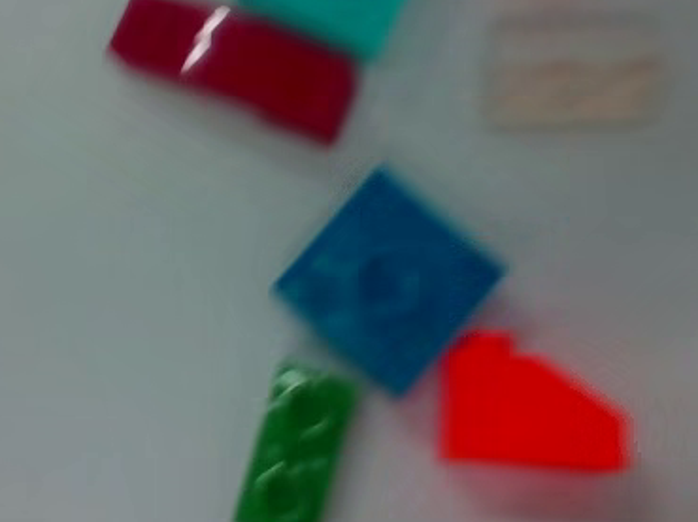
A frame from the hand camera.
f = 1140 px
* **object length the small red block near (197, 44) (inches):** 1.9
